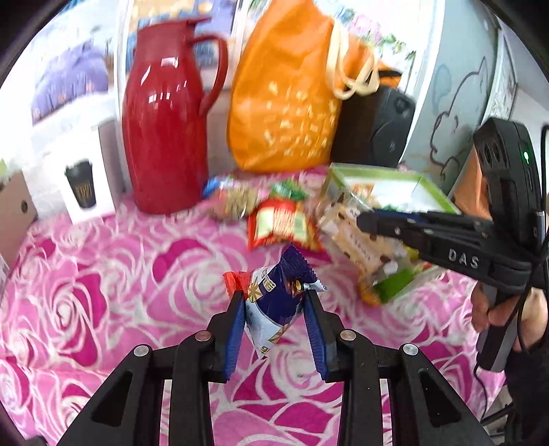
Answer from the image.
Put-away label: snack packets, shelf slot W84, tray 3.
1. What's the depth to the pink rose cloth near (103, 292)?
173 millimetres
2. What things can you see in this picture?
There is a red jug, an orange bag, several small packets, a green and white box, a patterned cloth and a black gripper.
3. The blue-and-white snack packet near (276, 302) — depth?
101 millimetres
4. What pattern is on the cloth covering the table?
It has a swirling floral pattern in pink and white.
5. If I'm looking through this camera, how far away is the point at (186, 184)?
282 millimetres
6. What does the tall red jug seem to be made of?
It seems to be made of smooth, shiny plastic.
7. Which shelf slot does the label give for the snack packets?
The label gives shelf slot W84.
